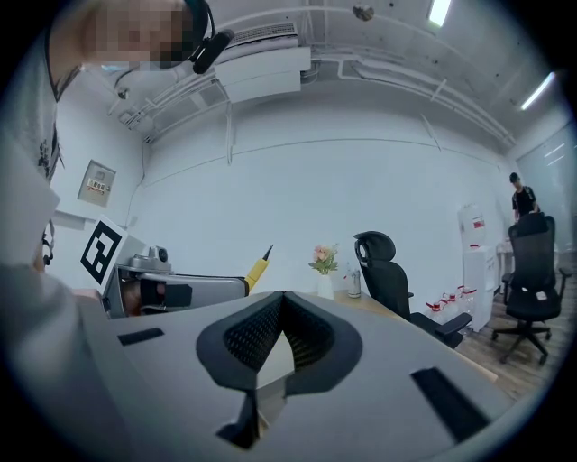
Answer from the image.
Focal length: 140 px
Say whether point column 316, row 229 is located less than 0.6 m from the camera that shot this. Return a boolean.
False
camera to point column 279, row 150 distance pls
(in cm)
127.6 cm
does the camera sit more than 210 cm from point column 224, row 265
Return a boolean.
False
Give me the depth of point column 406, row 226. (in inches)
38.8 in
